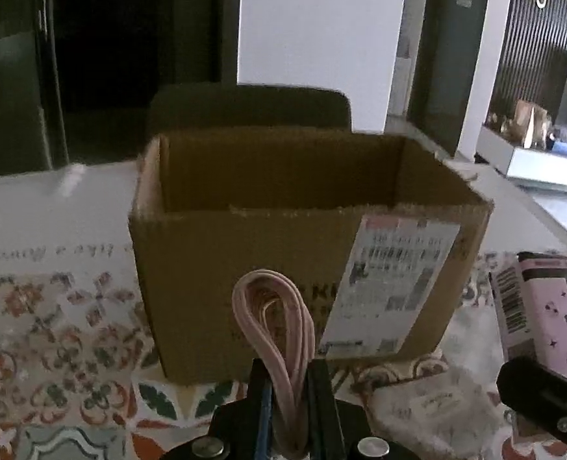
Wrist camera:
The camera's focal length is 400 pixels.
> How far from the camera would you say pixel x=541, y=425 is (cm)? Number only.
9.4
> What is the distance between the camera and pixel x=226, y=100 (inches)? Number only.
26.6
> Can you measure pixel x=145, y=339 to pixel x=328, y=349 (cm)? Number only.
16.0
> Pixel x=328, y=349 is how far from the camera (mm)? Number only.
290
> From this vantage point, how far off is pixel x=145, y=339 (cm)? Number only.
32.7
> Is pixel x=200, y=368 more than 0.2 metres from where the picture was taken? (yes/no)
yes
